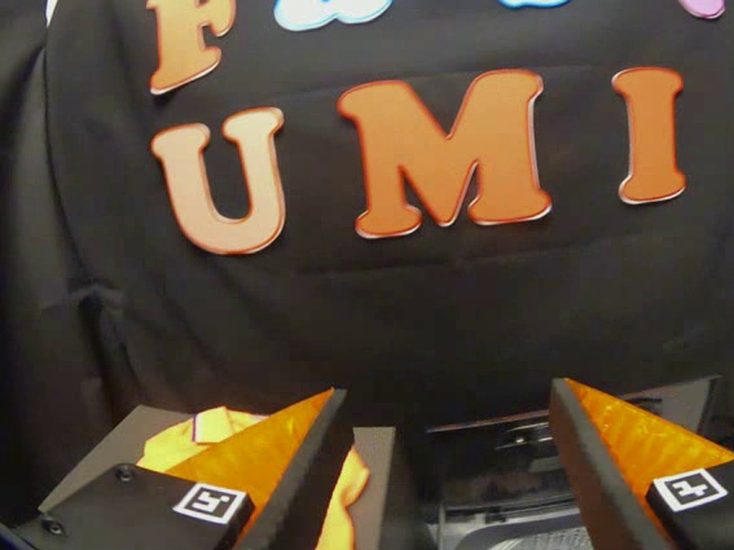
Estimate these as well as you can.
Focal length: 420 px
[request] How far off is the point at 284,30 from the point at 537,179, in millimetres? Roughly is fine.
[reply] Around 591 mm
[request] Please report the distance between the lens and the point at 545,355. (Unit: millimetres) Roughly is fine.
[reply] Around 821 mm
[request] Calculate the distance from the point at 545,355 to the point at 220,163. (Unit: millimetres) Roughly is fine.
[reply] Around 807 mm
[request] Distance of the point at 220,163 from the lens, in millimetres? Roughly is fine.
[reply] Around 771 mm
[request] how far is the point at 122,42 from the point at 254,381 in real life
(Unit: millimetres) Roughly is fine.
[reply] Around 971 mm
[request] How far does the point at 307,159 lie from the point of view of this shot, in millimetres? Roughly is fine.
[reply] Around 741 mm
